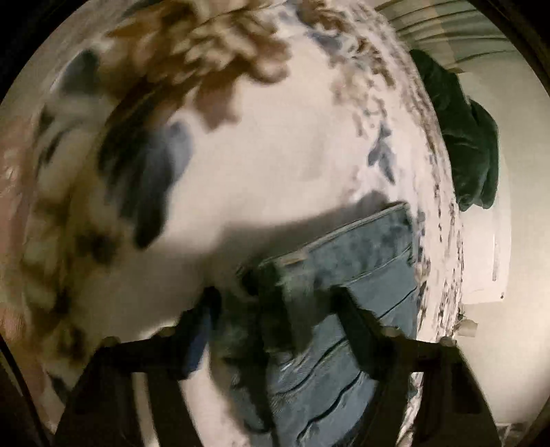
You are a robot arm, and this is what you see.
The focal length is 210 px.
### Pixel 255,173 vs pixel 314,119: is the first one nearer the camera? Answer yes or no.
Yes

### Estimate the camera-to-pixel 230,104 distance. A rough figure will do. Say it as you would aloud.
Nine centimetres

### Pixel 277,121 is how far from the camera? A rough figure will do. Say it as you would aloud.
Eleven centimetres

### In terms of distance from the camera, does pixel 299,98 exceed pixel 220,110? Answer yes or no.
Yes

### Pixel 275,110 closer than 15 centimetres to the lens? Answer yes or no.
Yes

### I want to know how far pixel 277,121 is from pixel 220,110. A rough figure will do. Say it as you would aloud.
Four centimetres

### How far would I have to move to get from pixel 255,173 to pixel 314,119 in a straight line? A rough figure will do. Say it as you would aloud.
Six centimetres

